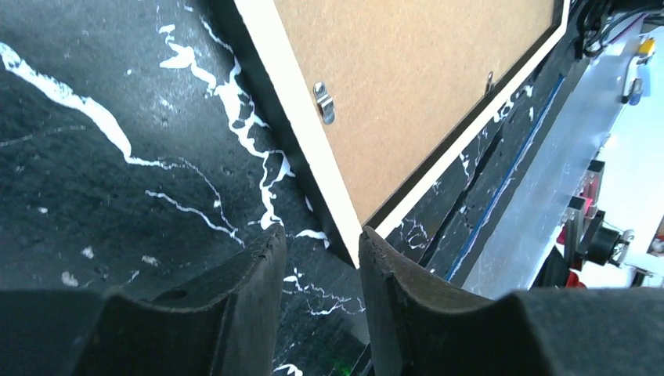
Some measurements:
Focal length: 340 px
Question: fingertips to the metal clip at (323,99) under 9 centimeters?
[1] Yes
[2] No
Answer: [1] Yes

